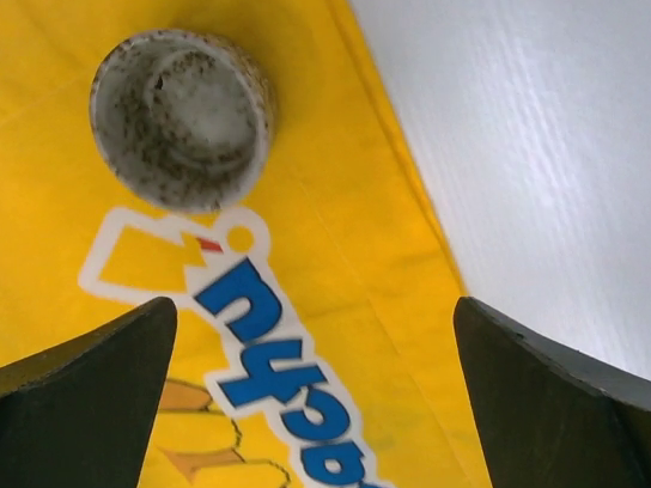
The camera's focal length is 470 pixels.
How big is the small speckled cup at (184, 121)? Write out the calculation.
True size ≈ 6.9 cm
Endpoints: (90, 105), (270, 136)
Size in pixels = √((270 − 90)² + (136 − 105)²) = 183 px
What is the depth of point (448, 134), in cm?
20.7
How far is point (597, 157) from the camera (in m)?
0.204
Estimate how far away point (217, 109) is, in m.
0.207
